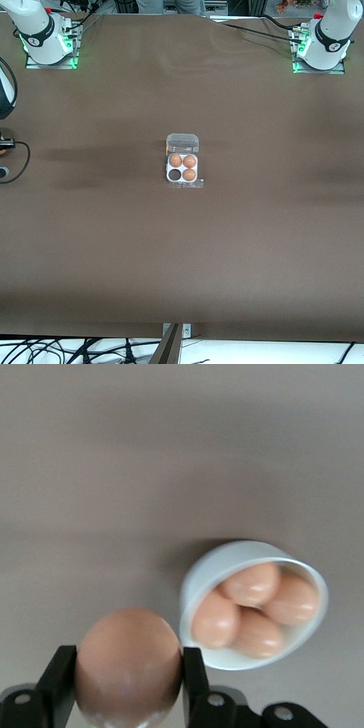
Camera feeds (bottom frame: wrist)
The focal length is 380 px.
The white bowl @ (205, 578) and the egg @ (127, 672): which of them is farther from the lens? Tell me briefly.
The farther one is the white bowl.

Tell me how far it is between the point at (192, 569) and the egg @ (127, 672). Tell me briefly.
Best guess: 198 mm.

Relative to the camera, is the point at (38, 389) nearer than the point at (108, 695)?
No.

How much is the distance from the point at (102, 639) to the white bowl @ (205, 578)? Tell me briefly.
roughly 160 mm

